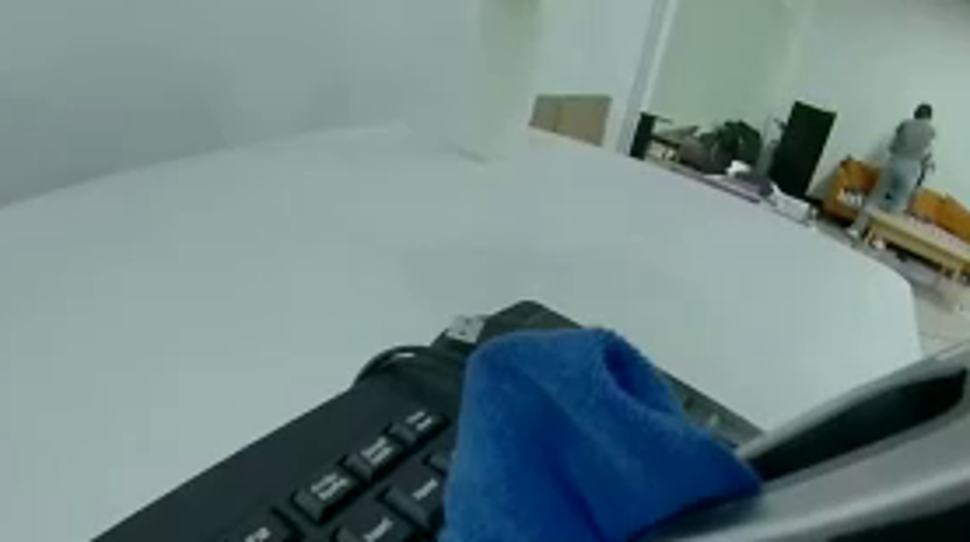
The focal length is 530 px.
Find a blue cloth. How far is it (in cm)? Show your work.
Location: (572, 456)
Edge pixels: (451, 482), (726, 451)
Size in pixels = √((726 - 451)² + (482 - 451)²) = 277 px
True size ≈ 6.2 cm
Distance from the camera = focal length · true size / size in pixels = 530 · 6.2 / 277 = 11.9 cm
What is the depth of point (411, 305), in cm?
27.9
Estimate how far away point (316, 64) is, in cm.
62.4
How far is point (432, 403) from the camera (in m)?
0.177
